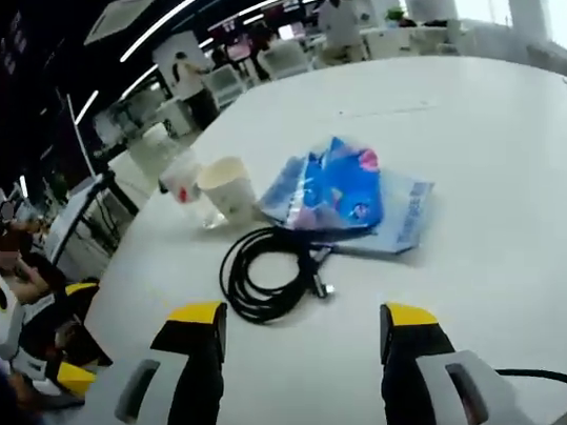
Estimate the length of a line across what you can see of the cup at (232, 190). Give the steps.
Physical size ≈ 5.6 cm
Opposite edges: (211, 201), (250, 182)
Apparent size = √((250 - 211)² + (201 - 182)²) = 43 px
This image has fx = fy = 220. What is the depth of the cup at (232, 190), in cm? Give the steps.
Distance = focal length × physical size / apparent size = 220 × 5.6 / 43 = 28.7 cm
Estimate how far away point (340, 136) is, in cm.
40.5
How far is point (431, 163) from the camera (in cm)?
27.9
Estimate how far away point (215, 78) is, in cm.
235.0
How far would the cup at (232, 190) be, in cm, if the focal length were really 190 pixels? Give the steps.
Distance = focal length × physical size / apparent size = 190 × 5.6 / 43 = 24.7 cm
